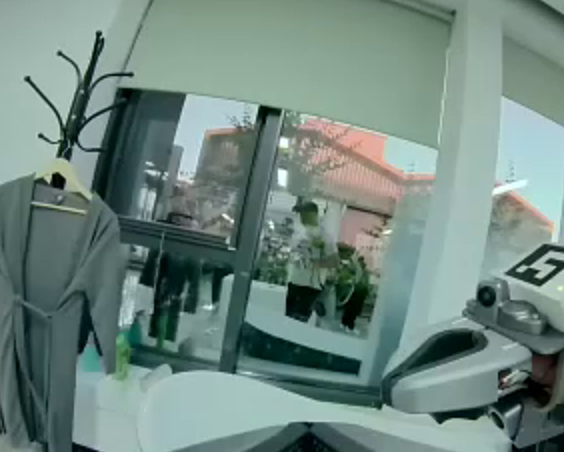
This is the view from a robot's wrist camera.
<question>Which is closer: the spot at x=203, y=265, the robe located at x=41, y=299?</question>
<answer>the robe located at x=41, y=299</answer>
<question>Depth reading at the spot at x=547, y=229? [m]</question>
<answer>~1.37 metres</answer>
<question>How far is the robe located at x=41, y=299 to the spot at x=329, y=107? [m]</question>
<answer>~1.33 metres</answer>
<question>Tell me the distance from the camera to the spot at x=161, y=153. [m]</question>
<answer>~1.46 metres</answer>
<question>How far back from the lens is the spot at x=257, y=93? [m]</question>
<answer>~1.34 metres</answer>
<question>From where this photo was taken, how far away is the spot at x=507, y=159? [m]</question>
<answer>~1.40 metres</answer>
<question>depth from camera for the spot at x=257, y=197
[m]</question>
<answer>~1.36 metres</answer>
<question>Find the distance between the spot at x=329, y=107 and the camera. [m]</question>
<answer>~1.33 metres</answer>
